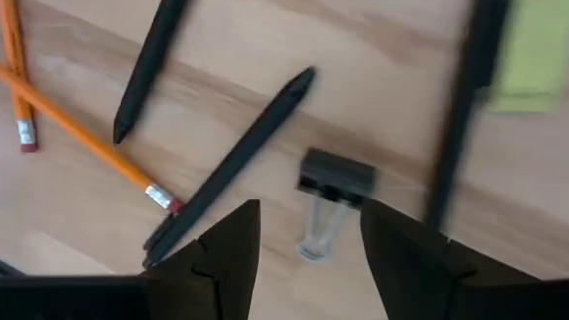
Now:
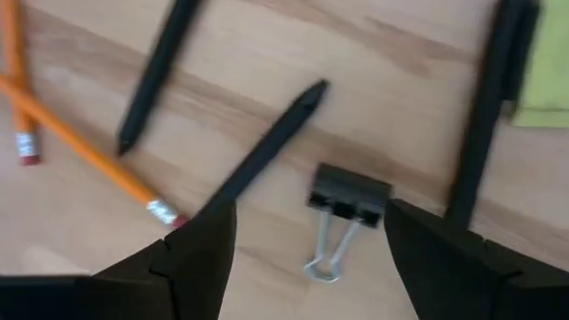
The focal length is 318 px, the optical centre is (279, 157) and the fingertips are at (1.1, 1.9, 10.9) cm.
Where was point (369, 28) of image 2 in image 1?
[357, 19]
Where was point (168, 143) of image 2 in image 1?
[164, 130]
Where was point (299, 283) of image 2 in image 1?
[290, 262]
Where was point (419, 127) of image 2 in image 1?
[403, 113]
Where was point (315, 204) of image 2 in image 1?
[304, 188]
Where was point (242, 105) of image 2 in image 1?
[235, 93]
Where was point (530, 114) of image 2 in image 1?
[507, 99]
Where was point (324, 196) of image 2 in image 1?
[312, 180]
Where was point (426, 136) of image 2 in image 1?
[410, 122]
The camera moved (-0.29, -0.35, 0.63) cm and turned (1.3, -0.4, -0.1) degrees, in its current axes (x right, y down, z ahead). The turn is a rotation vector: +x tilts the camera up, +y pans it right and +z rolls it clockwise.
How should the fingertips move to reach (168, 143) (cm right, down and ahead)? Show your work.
In image 1: (164, 130)
Lens distortion: small
With the camera's turn undone = (164, 130) rotated by (-1.3, 0.4, 0.1) degrees = (167, 137)
Parallax in y = 137 - 143 = -6 px, too small to triangulate
Depth ~ 16.2 cm
Right of the camera = (x - centre x) * depth / focal length = (168 - 279) * 16.2 / 318 = -5.7 cm
Down from the camera = (y - centre y) * depth / focal length = (143 - 157) * 16.2 / 318 = -0.7 cm
Offset = (right, down, depth) - fingertips = (-5.7, -0.7, 16.2) - (1.1, 1.9, 10.9) = (-6.8, -2.6, 5.3) cm
Between the fingers? no
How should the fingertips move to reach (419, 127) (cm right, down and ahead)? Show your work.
In image 1: (403, 113)
Lens distortion: small
With the camera's turn undone = (403, 113) rotated by (-1.3, 0.4, 0.1) degrees = (405, 120)
Parallax in x = 405 - 419 = -14 px
Pixels from centre = 405 - 279 = 126 px
Depth = (focal length * move right - pixels from centre * move ahead) / parallax = (318 * (-0.29) - 126 * 0.63) / (-14) = (-92.22 - 79.38) / (-14) = -171.6 / (-14) = 12.3 cm
Right of the camera = (x - centre x) * depth / focal length = (419 - 279) * 12.3 / 318 = 5.4 cm
Down from the camera = (y - centre y) * depth / focal length = (127 - 157) * 12.3 / 318 = -1.2 cm
Offset = (right, down, depth) - fingertips = (5.4, -1.2, 12.3) - (1.1, 1.9, 10.9) = (4.3, -3.1, 1.4) cm
Between the fingers? no
